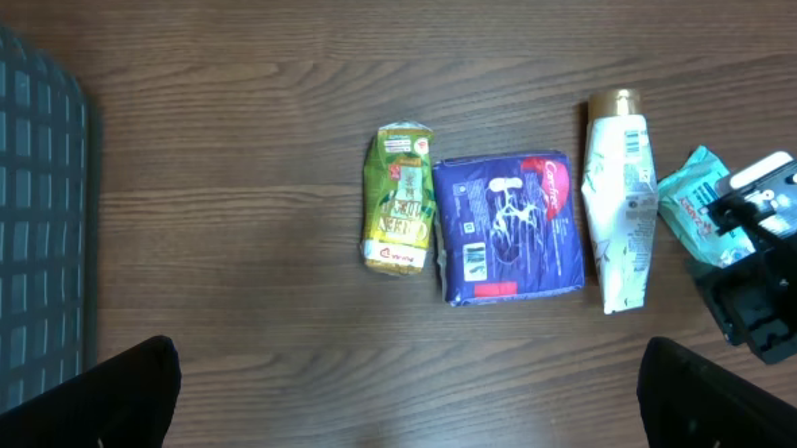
How much reach is still needed along the approach axis to get level with the white tube at (619, 182)? (Unit: cm) Number only. 31.1
From the TCP, which is closer: the purple pack at (509, 238) or the grey gridded basket at (31, 123)? purple pack
Sideways move to line up with the pale green printed packet at (688, 192), please. (Unit: cm) Number only. Positive means left. -28.0
Should the hand be moved left or right to match up with the white tube at (619, 182)? right
